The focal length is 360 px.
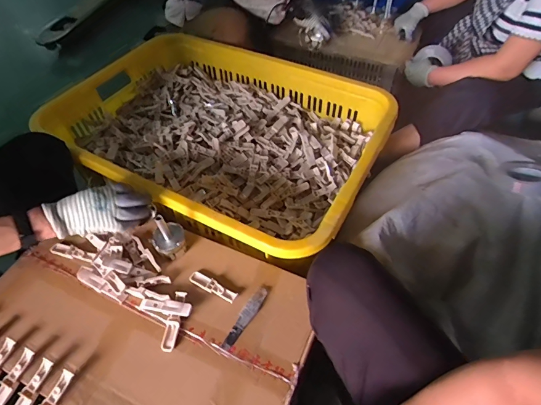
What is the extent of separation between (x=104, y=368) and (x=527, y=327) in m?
0.864

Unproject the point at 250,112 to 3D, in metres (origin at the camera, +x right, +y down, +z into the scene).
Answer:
(-0.062, -0.276, 1.114)

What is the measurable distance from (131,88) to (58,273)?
0.680 metres

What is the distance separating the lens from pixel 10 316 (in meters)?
0.650

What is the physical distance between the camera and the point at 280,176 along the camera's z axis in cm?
94.6

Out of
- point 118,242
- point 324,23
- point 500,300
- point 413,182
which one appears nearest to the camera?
point 118,242

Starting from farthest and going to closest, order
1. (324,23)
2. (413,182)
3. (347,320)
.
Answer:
1. (324,23)
2. (413,182)
3. (347,320)

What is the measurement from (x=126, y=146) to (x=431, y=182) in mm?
823

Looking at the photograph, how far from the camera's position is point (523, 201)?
850 millimetres

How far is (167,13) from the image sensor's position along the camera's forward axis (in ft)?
4.628

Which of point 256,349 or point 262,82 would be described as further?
point 262,82

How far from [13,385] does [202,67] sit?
3.377 feet

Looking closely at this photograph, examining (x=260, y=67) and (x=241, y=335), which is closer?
(x=241, y=335)

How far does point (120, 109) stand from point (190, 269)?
25.97 inches

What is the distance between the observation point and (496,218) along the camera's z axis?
848mm

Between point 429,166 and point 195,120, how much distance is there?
67.4 cm

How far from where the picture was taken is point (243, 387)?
0.574 meters

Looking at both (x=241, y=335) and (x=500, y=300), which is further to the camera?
(x=500, y=300)

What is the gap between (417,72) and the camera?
1220 millimetres

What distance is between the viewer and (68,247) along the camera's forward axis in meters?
0.732

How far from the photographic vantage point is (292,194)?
91.4 cm

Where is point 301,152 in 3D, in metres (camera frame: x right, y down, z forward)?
(0.083, -0.135, 0.988)

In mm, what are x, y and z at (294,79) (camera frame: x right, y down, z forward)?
(73, -370, 1089)
